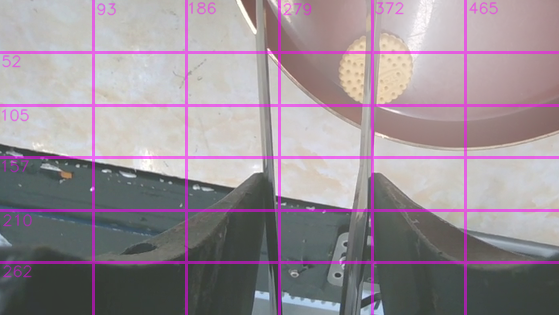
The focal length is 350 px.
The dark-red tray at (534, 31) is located 17.7 centimetres from the end effector's fingertips.
